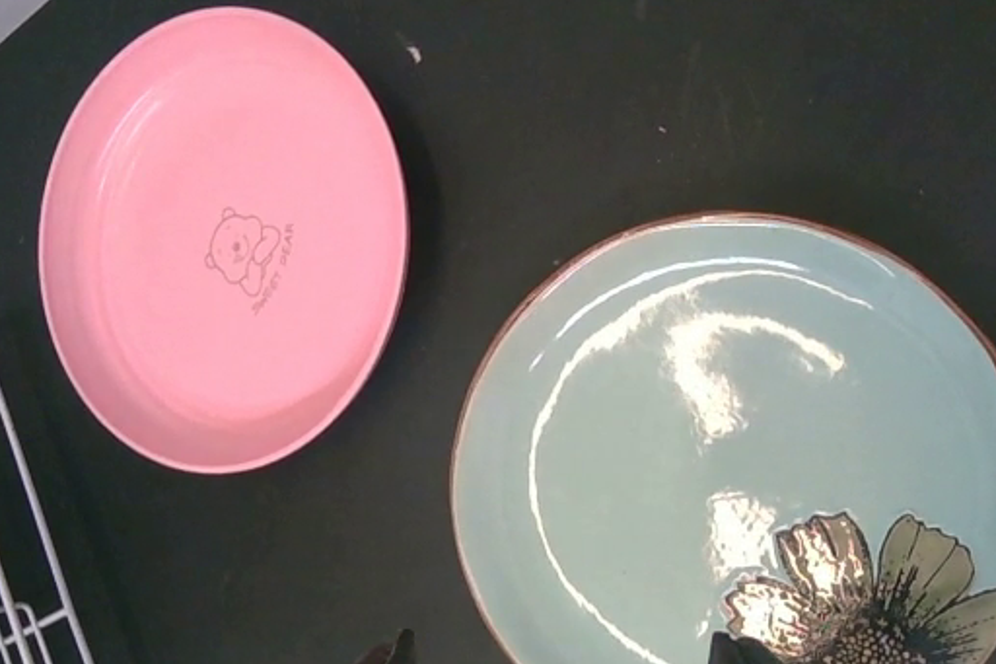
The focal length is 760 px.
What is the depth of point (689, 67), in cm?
28.4
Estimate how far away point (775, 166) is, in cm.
27.6
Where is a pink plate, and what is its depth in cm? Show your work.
Pixel: (224, 215)
Edge pixels: (222, 8), (222, 472)
Span in the image = 472 − 8 = 464 px
True span ≈ 19.9 cm
Depth = focal length × true span / span in the image = 760 × 19.9 / 464 = 32.6 cm
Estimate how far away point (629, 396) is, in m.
0.288
